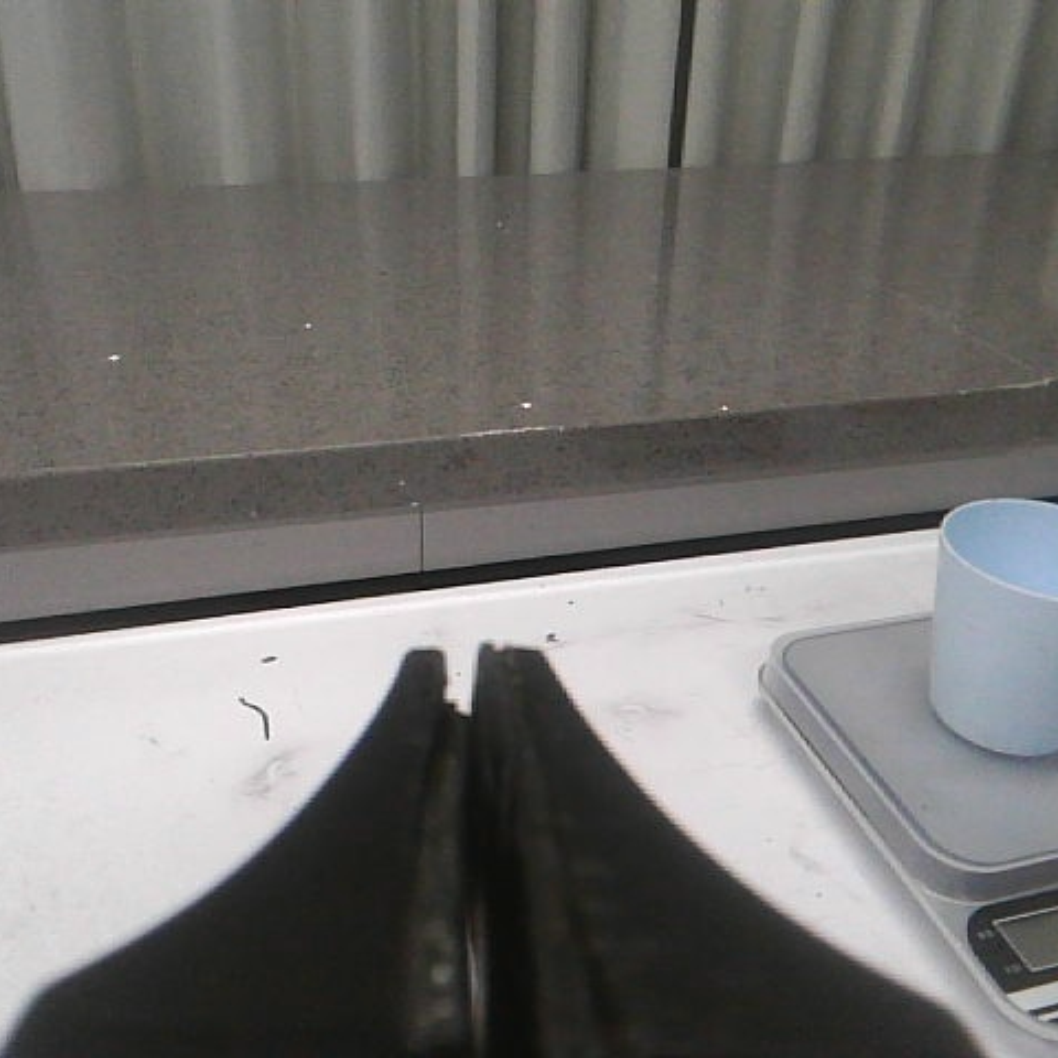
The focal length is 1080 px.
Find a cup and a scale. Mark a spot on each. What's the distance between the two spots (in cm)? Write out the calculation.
Cup: at (1034, 605), depth ≈ 39.1 cm
Scale: at (1043, 860), depth ≈ 39.0 cm
Difference across the image ≈ 9.1 cm
Depth difference = 39.1 - 39.0 = 0.1 cm
Distance = sqrt(difference across the image^2 + depth difference^2) = sqrt(9.1^2 + 0.1^2) = 9.1 cm
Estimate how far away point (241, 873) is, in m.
0.07
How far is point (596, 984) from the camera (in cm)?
6.3
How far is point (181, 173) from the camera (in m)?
1.15
